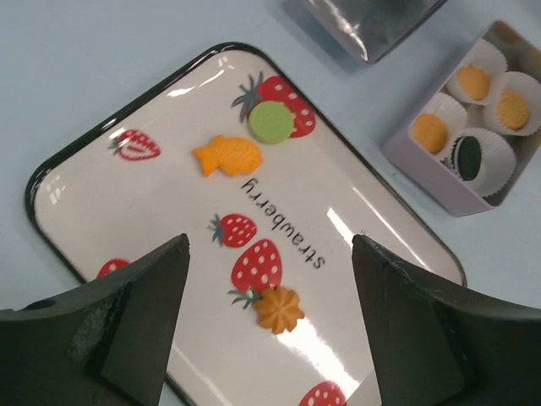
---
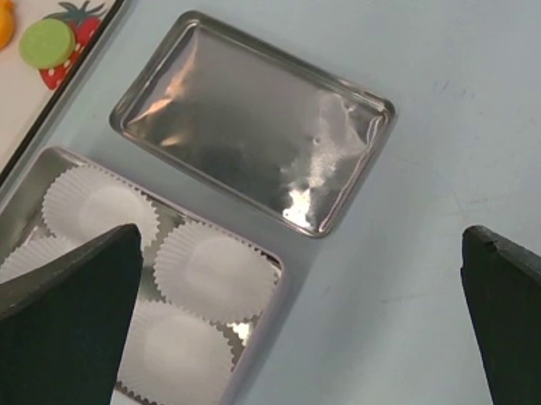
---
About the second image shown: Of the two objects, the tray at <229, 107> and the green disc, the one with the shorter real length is the green disc.
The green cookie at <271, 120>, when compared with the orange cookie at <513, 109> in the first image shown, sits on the left.
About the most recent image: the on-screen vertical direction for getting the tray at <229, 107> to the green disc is up
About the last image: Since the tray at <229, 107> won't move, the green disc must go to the right in the image to meet it.
